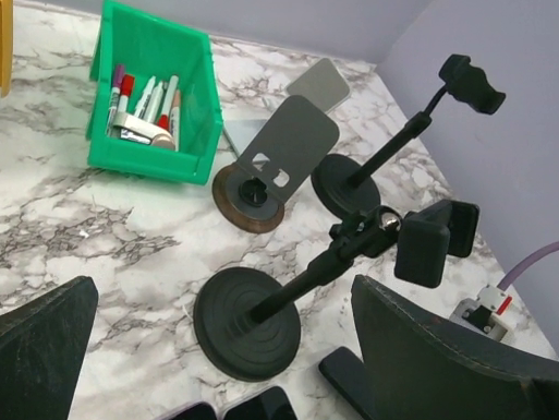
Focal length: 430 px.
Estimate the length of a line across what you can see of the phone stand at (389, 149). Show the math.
Physical size ≈ 23.0 cm
Endpoints: (323, 204), (484, 74)
Apparent size = sqrt((484 - 323)^2 + (204 - 74)^2) = 207 px
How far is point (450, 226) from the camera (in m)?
0.271
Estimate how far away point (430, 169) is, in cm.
75.8
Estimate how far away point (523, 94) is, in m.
0.678
